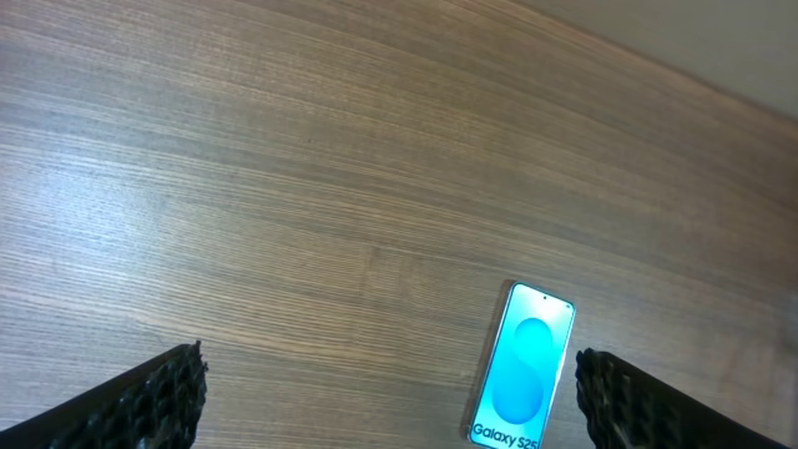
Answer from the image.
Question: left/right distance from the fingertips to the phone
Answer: 12.0 centimetres right, roughly.

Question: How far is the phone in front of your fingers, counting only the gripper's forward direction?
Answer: Something like 21.4 centimetres.

